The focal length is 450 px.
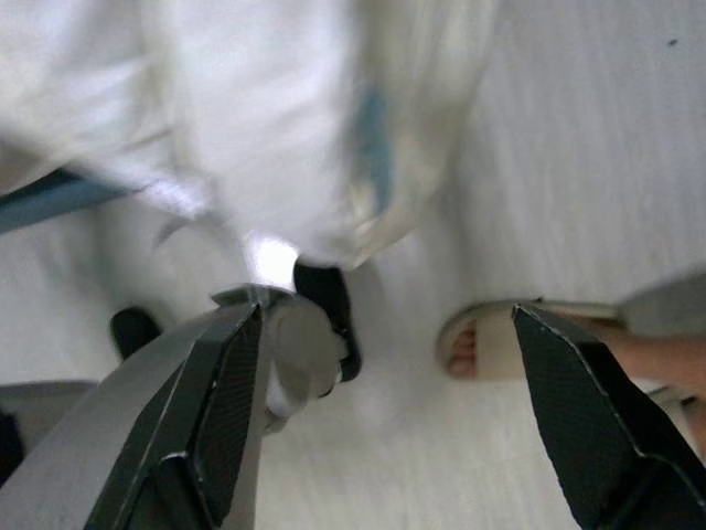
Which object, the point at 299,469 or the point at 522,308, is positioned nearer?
the point at 522,308

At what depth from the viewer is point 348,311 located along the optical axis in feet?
1.932

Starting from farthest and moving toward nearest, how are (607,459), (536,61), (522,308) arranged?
1. (536,61)
2. (522,308)
3. (607,459)

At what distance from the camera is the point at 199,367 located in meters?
0.080

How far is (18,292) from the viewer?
25.58 inches

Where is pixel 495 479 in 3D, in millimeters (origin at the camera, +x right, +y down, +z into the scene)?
(205, 318, 628)

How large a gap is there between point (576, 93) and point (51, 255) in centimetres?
74.2

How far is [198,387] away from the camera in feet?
0.248

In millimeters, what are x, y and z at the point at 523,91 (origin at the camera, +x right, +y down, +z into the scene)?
(208, -201, 539)

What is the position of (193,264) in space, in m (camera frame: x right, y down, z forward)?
(-0.229, 0.011, 0.638)

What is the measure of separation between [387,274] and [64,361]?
0.506 meters

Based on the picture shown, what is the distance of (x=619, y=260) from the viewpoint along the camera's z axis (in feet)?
1.870

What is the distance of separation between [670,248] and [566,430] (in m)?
0.604

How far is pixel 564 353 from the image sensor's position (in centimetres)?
8.8

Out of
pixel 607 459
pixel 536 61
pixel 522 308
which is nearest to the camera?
pixel 607 459

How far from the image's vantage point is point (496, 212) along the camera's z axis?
0.567 m

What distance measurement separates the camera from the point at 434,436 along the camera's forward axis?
2.051 feet

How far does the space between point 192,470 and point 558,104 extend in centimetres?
58.8

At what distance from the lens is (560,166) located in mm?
552

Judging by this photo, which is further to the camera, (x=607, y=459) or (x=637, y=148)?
(x=637, y=148)

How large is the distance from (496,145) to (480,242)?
0.123m

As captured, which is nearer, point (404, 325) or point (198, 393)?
point (198, 393)

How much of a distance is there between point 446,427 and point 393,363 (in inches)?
4.73
